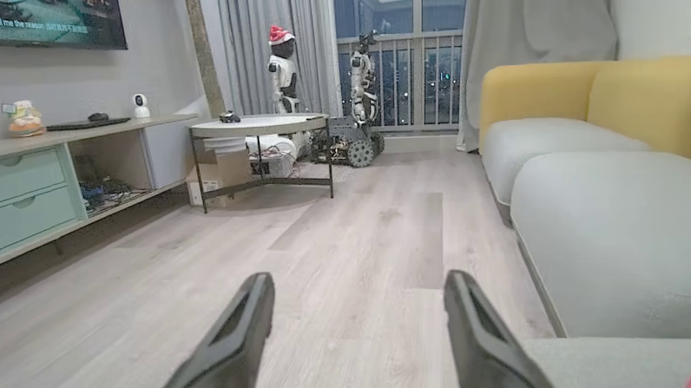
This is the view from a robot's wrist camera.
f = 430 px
hey which is further back, pixel column 231, row 99 or pixel column 434, row 356
Answer in a sentence. -> I'd go with pixel column 231, row 99.
Distance of pixel column 86, row 347 from the lens? Tell me briefly. -> 1.20 m.
Which one is closer to the lens, pixel column 332, row 383 or pixel column 135, row 182, in this image? Answer in a sentence. -> That's pixel column 332, row 383.
Is pixel column 670, row 135 out past 3.1 m from the camera? Return a boolean. -> False
What's the as-the-crow-flies distance from pixel column 434, row 356 to pixel column 670, row 135? Tell me briefly. -> About 1.30 m apart.
